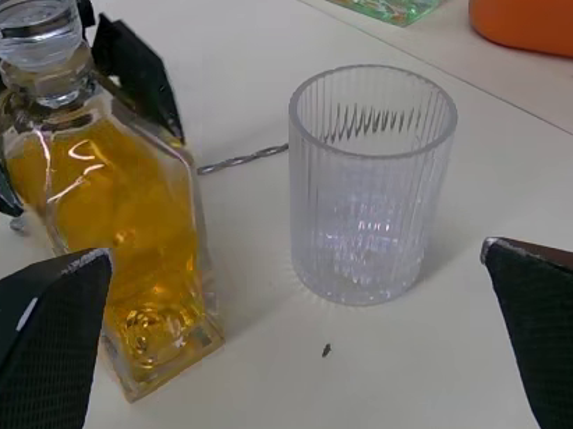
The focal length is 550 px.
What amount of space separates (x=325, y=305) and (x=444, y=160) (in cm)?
9.2

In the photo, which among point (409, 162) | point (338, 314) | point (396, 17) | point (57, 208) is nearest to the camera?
point (57, 208)

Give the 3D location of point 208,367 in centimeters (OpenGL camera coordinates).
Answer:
(-3.5, -6.8, -24.3)

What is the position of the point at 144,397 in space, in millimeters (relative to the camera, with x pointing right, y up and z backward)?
(-62, -79, -232)

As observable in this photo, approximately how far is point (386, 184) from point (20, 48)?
0.13 m

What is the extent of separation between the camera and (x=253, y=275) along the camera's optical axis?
28.0 centimetres

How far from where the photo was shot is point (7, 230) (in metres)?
0.30

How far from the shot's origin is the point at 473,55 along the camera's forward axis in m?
0.43

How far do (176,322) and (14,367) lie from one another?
0.16 meters

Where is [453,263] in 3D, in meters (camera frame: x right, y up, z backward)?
(0.084, -0.025, -0.283)

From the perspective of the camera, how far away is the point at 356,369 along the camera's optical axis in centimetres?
24.3

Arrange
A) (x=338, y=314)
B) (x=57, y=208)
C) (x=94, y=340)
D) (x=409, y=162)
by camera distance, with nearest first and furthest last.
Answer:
(x=94, y=340) → (x=57, y=208) → (x=409, y=162) → (x=338, y=314)

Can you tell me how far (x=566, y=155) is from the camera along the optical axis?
1.128 ft

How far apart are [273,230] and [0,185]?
0.16 m

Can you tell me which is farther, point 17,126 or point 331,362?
point 331,362

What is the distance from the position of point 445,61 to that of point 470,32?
0.176ft

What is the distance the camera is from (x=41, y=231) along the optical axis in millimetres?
174

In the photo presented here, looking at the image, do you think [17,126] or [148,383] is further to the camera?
[148,383]

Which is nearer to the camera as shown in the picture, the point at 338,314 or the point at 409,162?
the point at 409,162

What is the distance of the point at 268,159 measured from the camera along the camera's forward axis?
341mm

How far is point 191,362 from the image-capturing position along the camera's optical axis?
0.790ft

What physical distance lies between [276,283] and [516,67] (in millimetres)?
267

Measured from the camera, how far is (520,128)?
365 mm
